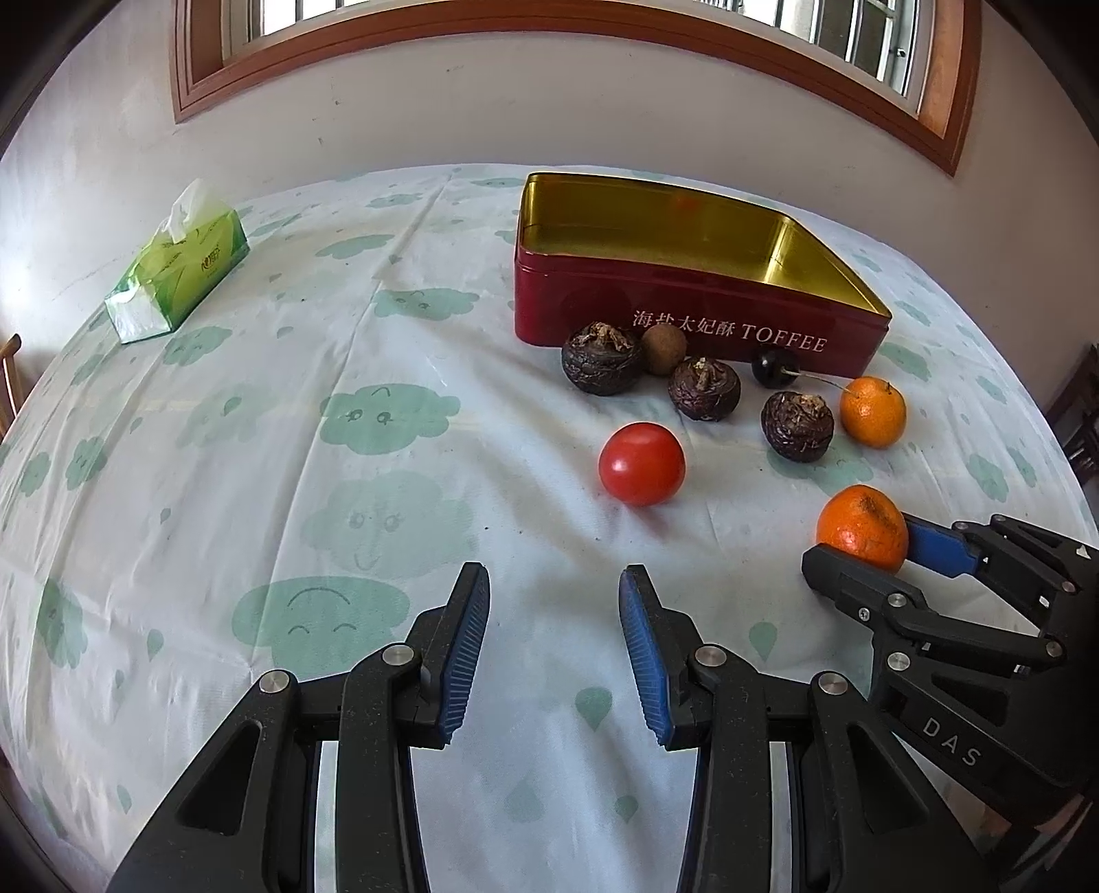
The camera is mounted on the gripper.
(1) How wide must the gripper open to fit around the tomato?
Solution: Roughly 0.031 m.
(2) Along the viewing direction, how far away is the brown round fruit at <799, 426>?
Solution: Roughly 0.166 m.
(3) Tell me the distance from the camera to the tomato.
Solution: Roughly 0.142 m.
